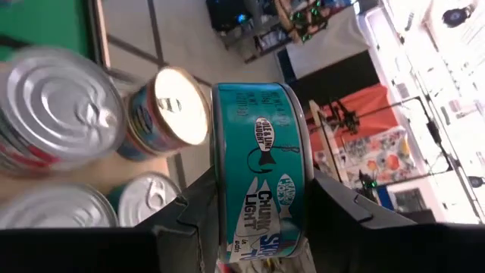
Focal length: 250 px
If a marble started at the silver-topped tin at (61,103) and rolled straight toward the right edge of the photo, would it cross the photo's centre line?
yes
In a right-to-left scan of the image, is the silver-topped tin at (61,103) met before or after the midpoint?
after
